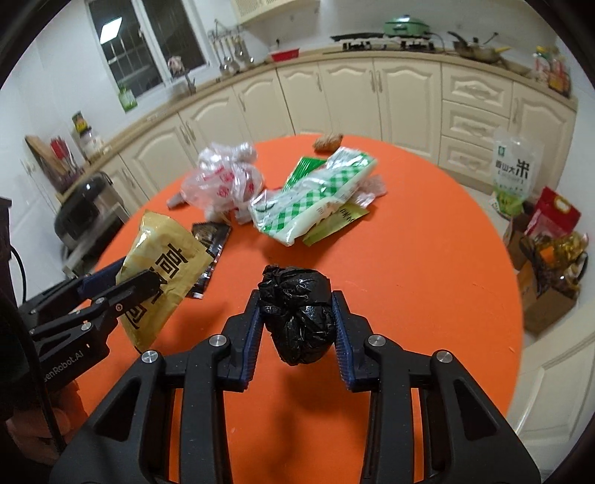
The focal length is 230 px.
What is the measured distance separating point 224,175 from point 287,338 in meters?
0.170

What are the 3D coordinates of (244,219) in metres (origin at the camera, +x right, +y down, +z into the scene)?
(-0.054, -0.024, 0.247)

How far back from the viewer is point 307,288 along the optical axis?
0.112 meters

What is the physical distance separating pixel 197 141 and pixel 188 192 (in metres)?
1.265

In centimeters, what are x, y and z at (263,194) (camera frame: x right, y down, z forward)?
(-3.0, -4.5, 21.5)

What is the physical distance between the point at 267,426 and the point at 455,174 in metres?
1.524

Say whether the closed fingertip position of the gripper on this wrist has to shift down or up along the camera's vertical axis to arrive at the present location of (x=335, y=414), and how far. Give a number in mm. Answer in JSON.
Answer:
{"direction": "down", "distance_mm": 69}

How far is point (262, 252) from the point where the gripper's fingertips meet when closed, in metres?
0.096

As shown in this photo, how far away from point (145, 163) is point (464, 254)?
4.584 ft

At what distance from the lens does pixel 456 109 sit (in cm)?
84.5

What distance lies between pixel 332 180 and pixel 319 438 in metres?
0.209

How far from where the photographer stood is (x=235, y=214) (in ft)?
0.814

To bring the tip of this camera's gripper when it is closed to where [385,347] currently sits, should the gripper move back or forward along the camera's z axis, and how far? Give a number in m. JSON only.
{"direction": "back", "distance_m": 0.057}

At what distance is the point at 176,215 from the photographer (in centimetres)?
30.8

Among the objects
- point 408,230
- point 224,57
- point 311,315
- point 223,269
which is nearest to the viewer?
point 311,315

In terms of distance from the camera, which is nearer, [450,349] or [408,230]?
[450,349]

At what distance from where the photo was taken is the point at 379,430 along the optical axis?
0.041m

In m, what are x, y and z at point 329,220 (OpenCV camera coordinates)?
(0.031, -0.019, 0.206)

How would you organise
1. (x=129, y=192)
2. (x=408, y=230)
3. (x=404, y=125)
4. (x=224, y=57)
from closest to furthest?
(x=408, y=230) → (x=129, y=192) → (x=404, y=125) → (x=224, y=57)

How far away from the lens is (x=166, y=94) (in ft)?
4.325

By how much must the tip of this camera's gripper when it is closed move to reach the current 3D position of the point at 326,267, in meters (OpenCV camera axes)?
(0.025, -0.015, 0.058)

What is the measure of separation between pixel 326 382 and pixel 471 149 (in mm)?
1407

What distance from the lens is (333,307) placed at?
107mm

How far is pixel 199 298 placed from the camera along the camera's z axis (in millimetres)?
197

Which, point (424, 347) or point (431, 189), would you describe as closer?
point (424, 347)

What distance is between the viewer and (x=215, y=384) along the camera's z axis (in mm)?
58

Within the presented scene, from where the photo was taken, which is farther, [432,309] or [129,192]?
[129,192]
